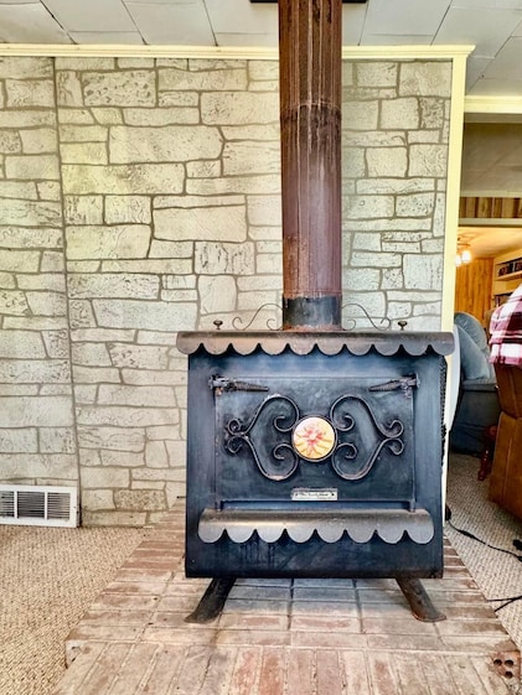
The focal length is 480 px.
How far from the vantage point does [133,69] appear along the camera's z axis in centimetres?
227

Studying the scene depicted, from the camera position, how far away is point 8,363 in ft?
7.77

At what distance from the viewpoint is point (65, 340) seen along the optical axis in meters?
2.34

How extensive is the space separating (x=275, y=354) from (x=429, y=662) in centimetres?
84

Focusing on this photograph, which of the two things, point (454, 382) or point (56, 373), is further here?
point (56, 373)

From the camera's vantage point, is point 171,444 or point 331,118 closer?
point 331,118

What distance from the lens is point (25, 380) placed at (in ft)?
7.75

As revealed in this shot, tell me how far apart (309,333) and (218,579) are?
2.39 feet

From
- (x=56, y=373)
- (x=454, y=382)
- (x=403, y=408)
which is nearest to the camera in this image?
(x=403, y=408)

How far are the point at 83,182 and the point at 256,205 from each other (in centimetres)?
79

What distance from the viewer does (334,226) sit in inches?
54.0

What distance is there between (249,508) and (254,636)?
332 millimetres

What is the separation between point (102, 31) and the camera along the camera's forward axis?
2.14 metres

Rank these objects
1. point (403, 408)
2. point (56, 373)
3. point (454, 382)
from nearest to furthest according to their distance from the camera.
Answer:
point (403, 408) → point (454, 382) → point (56, 373)

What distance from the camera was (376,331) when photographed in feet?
4.05

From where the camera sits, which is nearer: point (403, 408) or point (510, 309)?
point (403, 408)

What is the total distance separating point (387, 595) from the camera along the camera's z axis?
1.35 meters

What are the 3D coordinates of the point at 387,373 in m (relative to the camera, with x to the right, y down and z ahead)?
(0.33, 0.07, 1.21)

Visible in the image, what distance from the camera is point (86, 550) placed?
2.09 m

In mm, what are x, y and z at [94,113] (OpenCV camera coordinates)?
(-733, -1038, 2287)

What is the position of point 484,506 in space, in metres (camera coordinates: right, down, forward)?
(1.22, 0.87, 2.47)

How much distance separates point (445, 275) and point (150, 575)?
172 centimetres

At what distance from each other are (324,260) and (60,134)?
1603 millimetres
